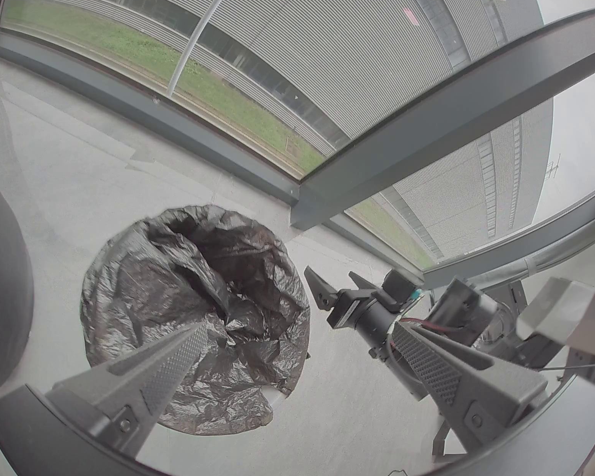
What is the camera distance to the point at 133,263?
5.14 inches

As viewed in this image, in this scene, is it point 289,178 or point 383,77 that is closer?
point 383,77

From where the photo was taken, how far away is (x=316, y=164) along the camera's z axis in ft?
2.060

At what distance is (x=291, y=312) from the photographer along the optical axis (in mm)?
251

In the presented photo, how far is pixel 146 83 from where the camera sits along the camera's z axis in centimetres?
34.8

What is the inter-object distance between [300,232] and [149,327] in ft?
1.829

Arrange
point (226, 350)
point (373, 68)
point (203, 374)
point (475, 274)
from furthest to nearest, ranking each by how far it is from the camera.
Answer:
point (475, 274)
point (373, 68)
point (226, 350)
point (203, 374)

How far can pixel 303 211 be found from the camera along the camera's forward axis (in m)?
0.617

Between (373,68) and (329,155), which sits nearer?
(373,68)

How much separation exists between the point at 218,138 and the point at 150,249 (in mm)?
459

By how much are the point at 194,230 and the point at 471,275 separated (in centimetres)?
188.4

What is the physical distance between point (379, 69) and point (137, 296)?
59.9cm

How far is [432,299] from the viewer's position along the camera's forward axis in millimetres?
1618

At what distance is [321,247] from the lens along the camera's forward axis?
72.9 centimetres

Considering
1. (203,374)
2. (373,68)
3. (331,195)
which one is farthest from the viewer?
(331,195)

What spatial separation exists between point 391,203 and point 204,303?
0.870 m

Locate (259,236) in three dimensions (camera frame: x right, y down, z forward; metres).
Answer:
(-0.047, -0.001, 0.241)

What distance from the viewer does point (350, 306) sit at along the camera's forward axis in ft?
0.703

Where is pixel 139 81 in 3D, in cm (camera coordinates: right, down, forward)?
(-41.6, -40.3, 33.7)

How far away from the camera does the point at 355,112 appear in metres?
0.464

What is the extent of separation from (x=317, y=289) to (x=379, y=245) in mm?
885

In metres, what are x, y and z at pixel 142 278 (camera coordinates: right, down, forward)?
(-0.127, 0.034, 0.136)

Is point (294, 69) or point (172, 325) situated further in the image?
point (294, 69)
